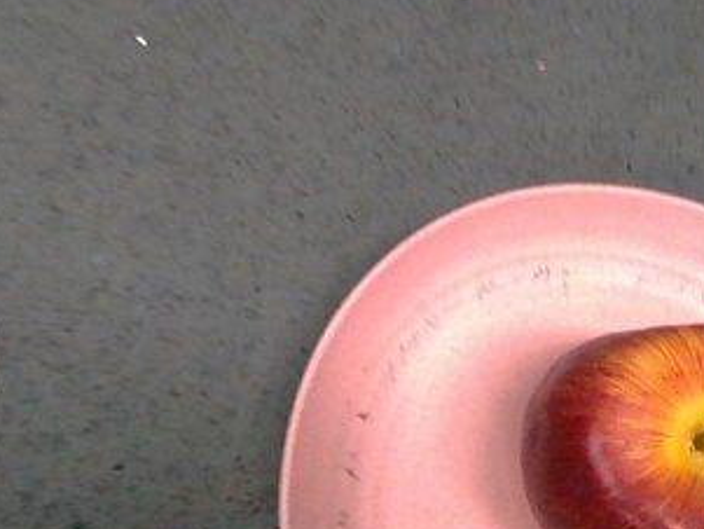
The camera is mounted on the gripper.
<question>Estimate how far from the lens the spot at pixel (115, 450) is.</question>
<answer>0.292 metres</answer>
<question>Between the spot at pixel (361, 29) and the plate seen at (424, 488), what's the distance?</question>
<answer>0.196 metres</answer>
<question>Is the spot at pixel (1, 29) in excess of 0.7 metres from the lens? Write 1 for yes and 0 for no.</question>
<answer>0</answer>
